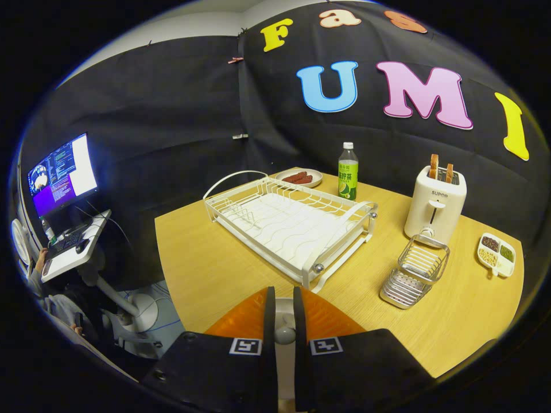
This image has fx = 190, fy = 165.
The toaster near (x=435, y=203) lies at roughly 10.6 inches from the camera.
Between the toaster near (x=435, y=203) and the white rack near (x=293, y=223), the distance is 13.5 inches.
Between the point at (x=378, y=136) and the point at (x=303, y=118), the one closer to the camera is the point at (x=378, y=136).
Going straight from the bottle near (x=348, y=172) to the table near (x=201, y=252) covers 18.2 inches.
